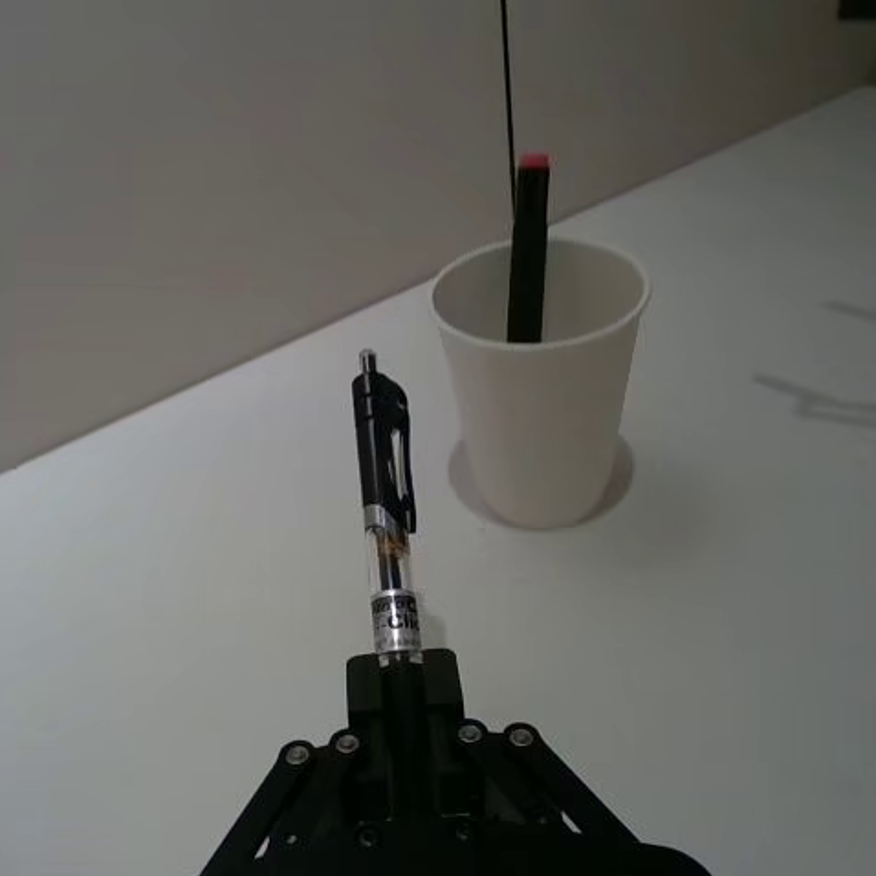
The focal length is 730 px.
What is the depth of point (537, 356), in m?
0.259
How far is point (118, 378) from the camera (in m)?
0.429
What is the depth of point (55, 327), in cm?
39.2
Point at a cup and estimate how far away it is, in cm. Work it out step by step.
Pixel: (541, 404)
Endpoints: (447, 360), (624, 399)
Size in the image = sqrt((624 - 447)**2 + (399 - 360)**2) = 181 px
Real size ~ 7.4 cm
Depth = focal length * real size / size in the image = 730 * 7.4 / 181 = 29.8 cm
